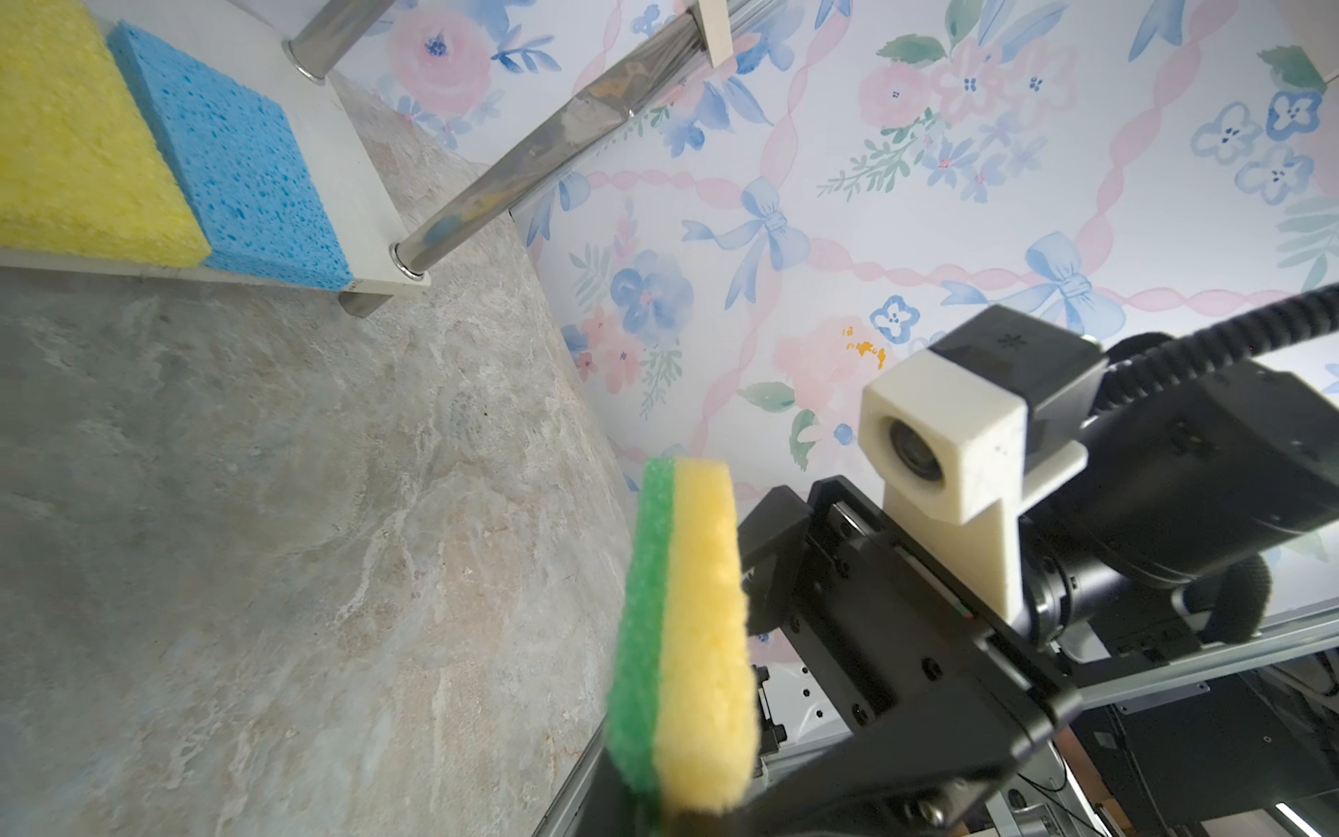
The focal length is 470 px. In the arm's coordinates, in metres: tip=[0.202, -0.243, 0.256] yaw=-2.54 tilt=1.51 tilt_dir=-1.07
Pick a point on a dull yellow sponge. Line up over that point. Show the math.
Dull yellow sponge: at (100, 187)
Spot straight below the gripper: below the image
Gap right in the image ≈ -0.179 m
Gap up in the image ≈ 0.168 m
Image right, in the arm's axes = (cos(yaw), sin(yaw)) = (cos(-2.54), sin(-2.54)) = (-0.824, -0.566)
Image up, in the arm's axes = (-sin(yaw), cos(yaw)) = (0.566, -0.824)
Move = gap right × image right + gap up × image up = -0.179 × (-0.824, -0.566) + 0.168 × (0.566, -0.824) = (0.243, -0.037) m
New position = tip + move = (0.202, -0.243) + (0.243, -0.037) = (0.445, -0.280) m
Length of the move = √(0.243² + (-0.037)²) = 0.246 m
Lined up to begin with (within 0.02 m)? 0.246 ≥ 0.02, so no
